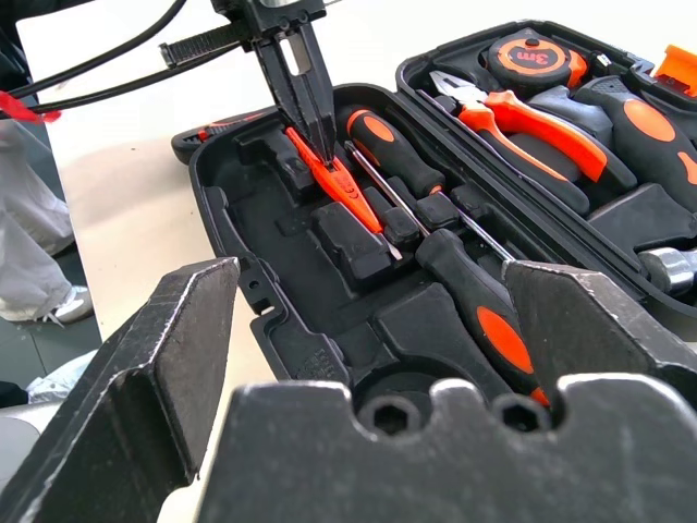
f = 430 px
the tape measure located at <536, 56> depth from viewpoint (cm): 27.7
the surface at <122, 345> observed depth (cm): 6.2
camera-to-surface at <373, 247> distance (cm): 20.4
viewer distance to the surface at <301, 357> (cm): 18.0
line length the tape measure located at <536, 56> to the surface at <294, 92> (cm): 16.6
viewer distance to the surface at <541, 337> (cm): 8.6
distance from the surface at <303, 192> to the surface at <301, 357> (cm): 9.9
depth at the surface at <303, 192> (cm): 24.1
